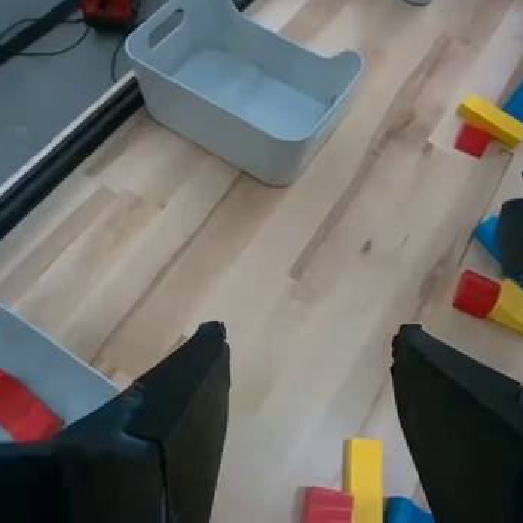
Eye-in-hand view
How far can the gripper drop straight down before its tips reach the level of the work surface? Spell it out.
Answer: Two hundred eighty-nine millimetres
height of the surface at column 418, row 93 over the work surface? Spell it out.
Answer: Zero millimetres
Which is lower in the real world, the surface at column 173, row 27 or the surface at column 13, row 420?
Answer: The surface at column 13, row 420
